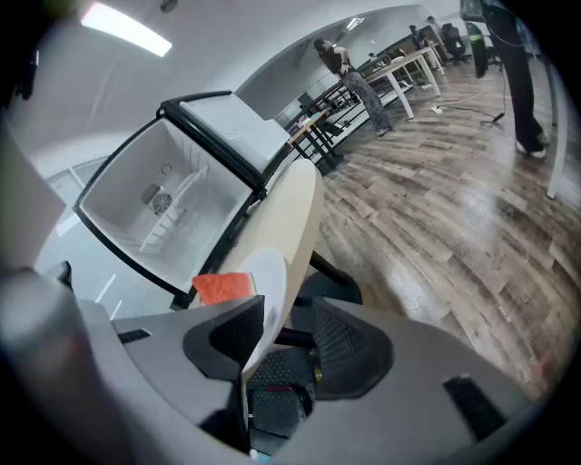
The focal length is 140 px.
**Question:** pixel column 348, row 156 further than 4.3 meters from cam
Write 1 for yes and 0 for no.
**Answer:** 0

**Question:** Pixel column 185, row 189 or pixel column 358, row 171, which one's closer?
**Answer:** pixel column 185, row 189

**Question:** Taking 6.8 meters as the threshold, is pixel column 279, row 107 beyond it from the camera? Write 1 for yes and 0 for no.
**Answer:** 0

**Question:** If I'm looking through this camera, how far away is pixel column 384, row 122 in m?
**Answer:** 1.49

